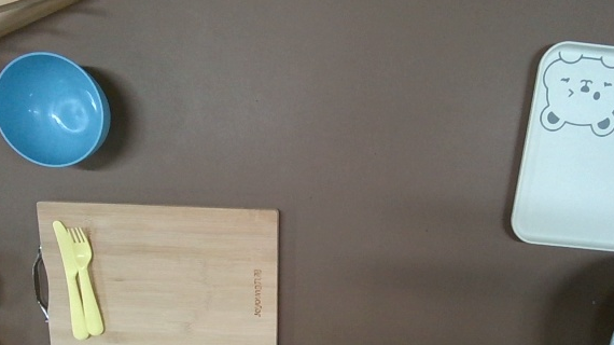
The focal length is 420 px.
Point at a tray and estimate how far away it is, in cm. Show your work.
Location: (597, 183)
Edges: (593, 248), (613, 46)
Span in the image = sqrt((613 - 593)**2 + (248 - 46)**2) = 203 px
Actual span ~ 27.0 cm
Depth = focal length * actual span / span in the image = 420 * 27.0 / 203 = 55.9 cm
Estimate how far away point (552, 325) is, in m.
0.612
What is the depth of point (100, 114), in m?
0.536
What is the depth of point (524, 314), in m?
0.608
